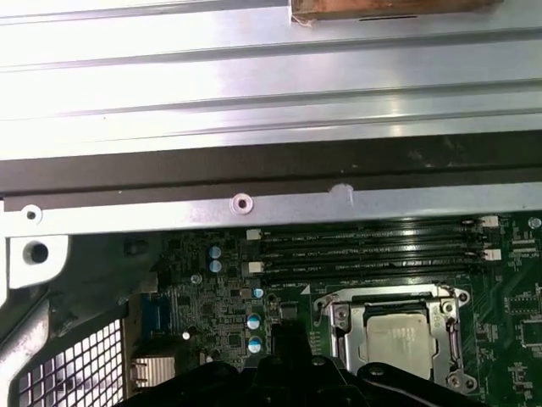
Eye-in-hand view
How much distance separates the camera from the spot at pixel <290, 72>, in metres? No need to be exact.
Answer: From the lens, the spot at pixel <290, 72> is about 0.26 metres away.
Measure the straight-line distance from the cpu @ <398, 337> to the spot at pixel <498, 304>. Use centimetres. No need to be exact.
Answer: distance from the cpu @ <398, 337> to the spot at pixel <498, 304> is roughly 7 centimetres
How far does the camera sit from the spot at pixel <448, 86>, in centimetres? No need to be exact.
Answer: Looking through the camera, the spot at pixel <448, 86> is about 26 centimetres away.
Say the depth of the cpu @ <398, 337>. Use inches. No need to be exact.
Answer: The estimated depth of the cpu @ <398, 337> from the camera is 8 inches.
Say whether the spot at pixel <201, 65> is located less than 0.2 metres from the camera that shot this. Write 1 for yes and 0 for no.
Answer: 0
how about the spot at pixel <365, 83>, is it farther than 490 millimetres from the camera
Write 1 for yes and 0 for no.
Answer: 0
